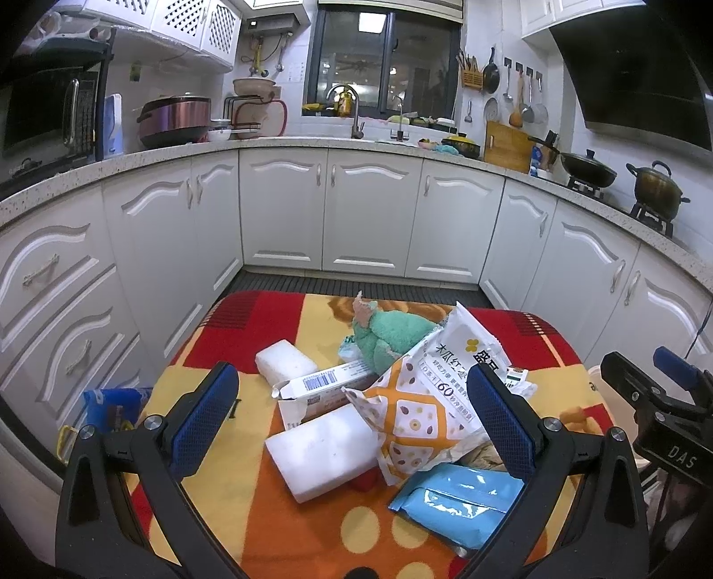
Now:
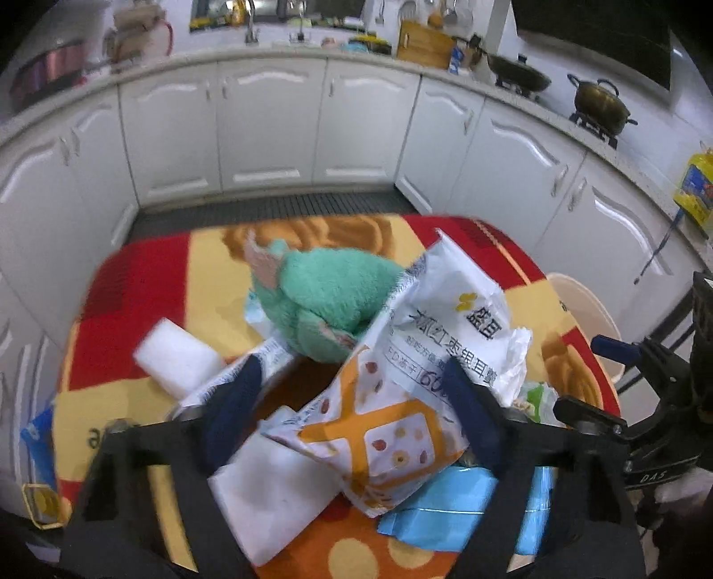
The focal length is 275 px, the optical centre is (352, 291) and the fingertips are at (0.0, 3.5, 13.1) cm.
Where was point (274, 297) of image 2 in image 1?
[365, 332]
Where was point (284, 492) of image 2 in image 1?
[337, 448]
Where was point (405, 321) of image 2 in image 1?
[434, 351]
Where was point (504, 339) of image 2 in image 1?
[501, 377]
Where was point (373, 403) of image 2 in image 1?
[407, 388]
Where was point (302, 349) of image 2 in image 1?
[373, 367]
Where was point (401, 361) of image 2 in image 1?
[428, 372]
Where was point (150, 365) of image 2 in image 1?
[268, 362]
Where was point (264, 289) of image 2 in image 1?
[360, 327]
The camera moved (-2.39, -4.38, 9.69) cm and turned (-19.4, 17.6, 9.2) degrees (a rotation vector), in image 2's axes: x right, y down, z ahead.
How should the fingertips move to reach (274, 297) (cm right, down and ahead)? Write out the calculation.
In image 1: (365, 332)
Lens distortion: small
Without the rotation = (365, 332) rotated by (19.4, -17.6, -9.2) degrees = (277, 242)
Disparity in y = 242 - 297 = -55 px
Pixels from centre = 242 - 291 = -49 px
Depth = (focal length * move down - pixels from centre * move ahead) / disparity = (275 * (-4.38) - (-49) * 9.69) / (-55) = (-1204.5 - (-474.81)) / (-55) = -729.69 / (-55) = 13.3 cm
Right of the camera = (x - centre x) * depth / focal length = (274 - 352) * 13.3 / 275 = -3.8 cm
Down from the camera = (y - centre y) * depth / focal length = (297 - 291) * 13.3 / 275 = 0.3 cm
Offset = (right, down, depth) - fingertips = (-3.8, 0.3, 13.3) - (0.0, 3.5, 13.1) = (-3.8, -3.2, 0.2) cm
Between the fingers? no
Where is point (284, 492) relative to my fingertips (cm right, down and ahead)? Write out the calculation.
In image 1: (337, 448)
Lens distortion: too large to triangulate
Depth ≈ 11.1 cm
Right of the camera ≈ -3.5 cm
Down from the camera ≈ 10.5 cm
Offset = (right, down, depth) - fingertips = (-3.5, 10.5, 11.1) - (0.0, 3.5, 13.1) = (-3.5, 7.0, -2.0) cm
Between the fingers? no
